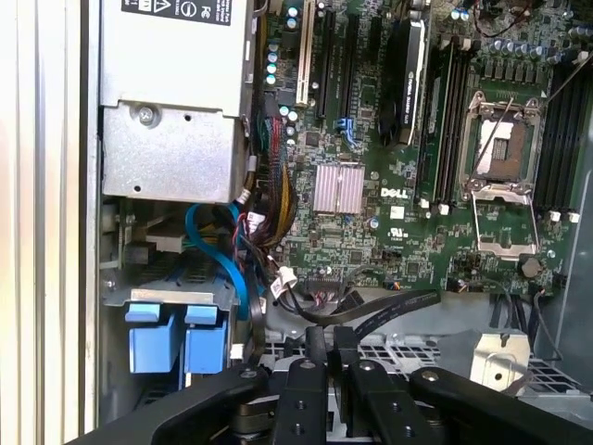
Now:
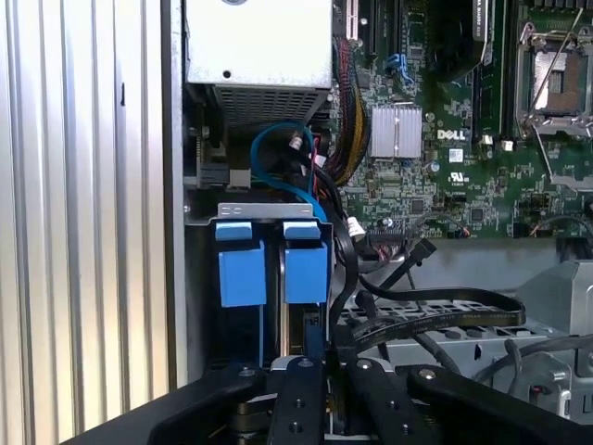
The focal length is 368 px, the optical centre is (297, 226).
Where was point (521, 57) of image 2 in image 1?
[468, 124]
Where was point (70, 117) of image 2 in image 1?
[41, 153]
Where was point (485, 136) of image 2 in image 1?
[423, 200]
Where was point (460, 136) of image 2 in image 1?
[403, 195]
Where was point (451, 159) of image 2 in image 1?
[392, 216]
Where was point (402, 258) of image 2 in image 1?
[337, 302]
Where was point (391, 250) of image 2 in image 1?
[327, 296]
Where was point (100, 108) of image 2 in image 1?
[69, 147]
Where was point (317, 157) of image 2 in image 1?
[254, 216]
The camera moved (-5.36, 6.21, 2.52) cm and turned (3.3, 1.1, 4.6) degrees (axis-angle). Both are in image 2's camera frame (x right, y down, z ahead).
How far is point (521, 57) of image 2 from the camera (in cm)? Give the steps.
In image 1: (468, 124)
Lens distortion: small
With the camera's turn undone = (468, 124) rotated by (-3.3, -1.1, -4.6) degrees = (449, 135)
Parallax in y = 135 − 57 = 78 px
Pixels from centre = 135 − 226 = -91 px
Depth = (focal length × move down − pixels from centre × move ahead) ÷ parallax = (368 × 6.21 − (-91) × 2.52) ÷ 78 = (2285.28 − (-229.32)) ÷ 78 = 2514.6 ÷ 78 = 32.2 cm
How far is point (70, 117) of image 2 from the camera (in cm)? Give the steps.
In image 1: (41, 153)
Lens distortion: small
With the camera's turn undone = (41, 153) rotated by (-3.3, -1.1, -4.6) degrees = (28, 195)
Parallax in y = 195 − 117 = 78 px
Pixels from centre = 195 − 226 = -31 px
Depth = (focal length × move down − pixels from centre × move ahead) ÷ parallax = (368 × 6.21 − (-31) × 2.52) ÷ 78 = (2285.28 − (-78.12)) ÷ 78 = 2363.4 ÷ 78 = 30.3 cm
